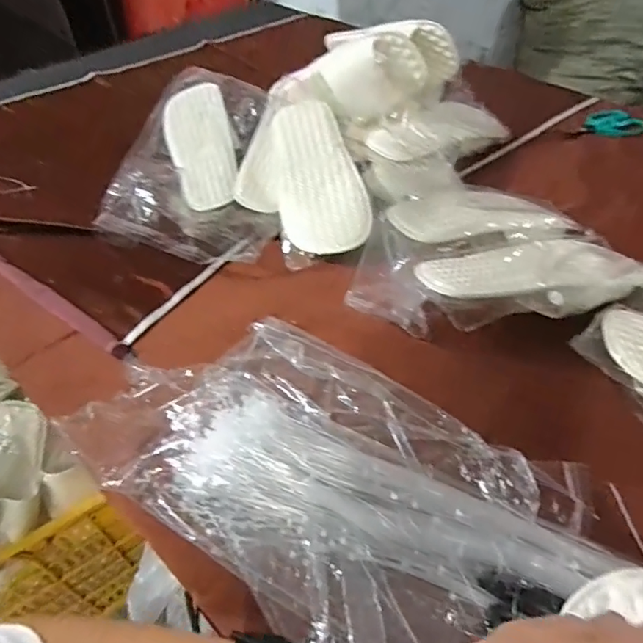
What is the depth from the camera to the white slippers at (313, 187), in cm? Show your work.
Edges: (310, 98), (310, 254)
Real span parallel to the image plane ≈ 20.6 cm
Span in the image = 254 - 98 = 156 px
Focal length ≈ 510 px
Depth = focal length * real span / span in the image = 510 * 20.6 / 156 = 67.3 cm
